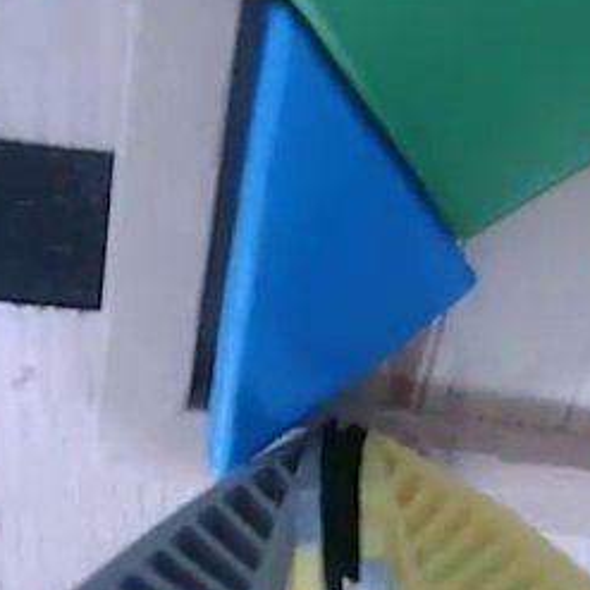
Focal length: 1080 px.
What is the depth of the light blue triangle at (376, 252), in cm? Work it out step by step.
Real size ~ 2.4 cm
Endpoints: (227, 234), (466, 264)
Apparent size = sqrt((466 - 227)**2 + (264 - 234)**2) = 241 px
Depth = focal length * real size / apparent size = 1080 * 2.4 / 241 = 10.8 cm
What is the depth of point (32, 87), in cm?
10.5
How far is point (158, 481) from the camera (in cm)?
12.8
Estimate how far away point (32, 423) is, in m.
0.123
